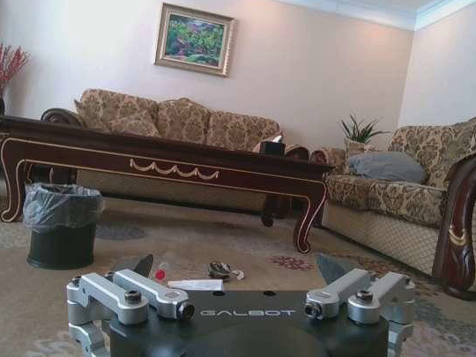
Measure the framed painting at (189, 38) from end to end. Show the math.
True size ≈ 78.7 cm
Opposite edges: (158, 33), (230, 46)
Apparent size = √((230 - 158)² + (46 - 33)²) = 73 px
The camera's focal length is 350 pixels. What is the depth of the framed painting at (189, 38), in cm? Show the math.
Depth = focal length · true size / apparent size = 350 · 78.7 / 73 = 377.3 cm
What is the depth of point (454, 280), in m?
1.496
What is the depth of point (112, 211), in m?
2.308
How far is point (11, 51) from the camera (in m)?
3.447
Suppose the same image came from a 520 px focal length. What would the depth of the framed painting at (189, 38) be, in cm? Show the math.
Depth = focal length · true size / apparent size = 520 · 78.7 / 73 = 560.6 cm
